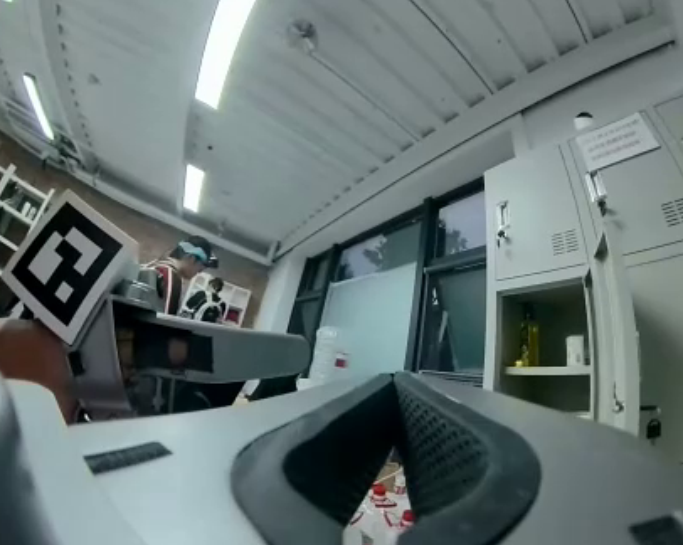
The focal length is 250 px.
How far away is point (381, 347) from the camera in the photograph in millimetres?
2156

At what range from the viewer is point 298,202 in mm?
3332

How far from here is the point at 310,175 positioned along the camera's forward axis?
9.081 feet

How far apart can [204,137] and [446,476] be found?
3302 mm

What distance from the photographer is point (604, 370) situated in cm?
27.8

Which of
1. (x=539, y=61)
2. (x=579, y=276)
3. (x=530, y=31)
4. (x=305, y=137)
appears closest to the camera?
(x=579, y=276)

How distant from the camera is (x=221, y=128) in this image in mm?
2354

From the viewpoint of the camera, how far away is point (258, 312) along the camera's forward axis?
4506mm

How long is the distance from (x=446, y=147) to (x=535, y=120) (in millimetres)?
698

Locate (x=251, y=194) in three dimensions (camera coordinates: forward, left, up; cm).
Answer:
(338.8, 125.3, 104.4)

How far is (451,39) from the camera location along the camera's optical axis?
110.1 cm

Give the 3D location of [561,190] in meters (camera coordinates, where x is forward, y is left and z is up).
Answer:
(0.535, -0.618, 0.228)

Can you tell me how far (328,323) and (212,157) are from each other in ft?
7.988

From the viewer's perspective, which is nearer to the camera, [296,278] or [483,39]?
[483,39]

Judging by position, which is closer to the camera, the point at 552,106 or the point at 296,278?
the point at 552,106

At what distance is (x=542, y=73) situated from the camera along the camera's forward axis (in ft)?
3.294

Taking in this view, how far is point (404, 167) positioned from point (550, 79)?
1345mm

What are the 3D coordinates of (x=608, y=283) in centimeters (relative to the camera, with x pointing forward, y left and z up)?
(30.7, -47.2, -3.1)

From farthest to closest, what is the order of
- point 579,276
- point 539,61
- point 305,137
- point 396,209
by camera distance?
point 396,209 → point 305,137 → point 539,61 → point 579,276

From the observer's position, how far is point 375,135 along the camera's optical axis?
6.631 ft

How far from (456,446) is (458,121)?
83.24 inches

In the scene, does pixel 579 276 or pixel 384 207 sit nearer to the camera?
pixel 579 276

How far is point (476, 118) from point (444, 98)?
285 mm
